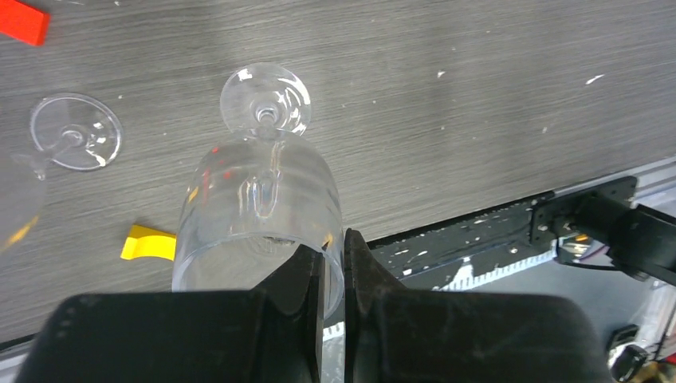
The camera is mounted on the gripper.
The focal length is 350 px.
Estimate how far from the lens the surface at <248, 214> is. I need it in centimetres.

The depth is 11.2 cm.

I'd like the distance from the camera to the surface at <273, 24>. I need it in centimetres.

I'd estimate 30.9 cm.

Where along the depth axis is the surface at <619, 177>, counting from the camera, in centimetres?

Somewhere near 54.2 cm.

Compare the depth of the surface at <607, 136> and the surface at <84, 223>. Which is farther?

The farther one is the surface at <607, 136>.

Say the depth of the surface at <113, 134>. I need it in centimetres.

That's 30.5 cm.

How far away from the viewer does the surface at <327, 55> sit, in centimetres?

33.4 cm or so.

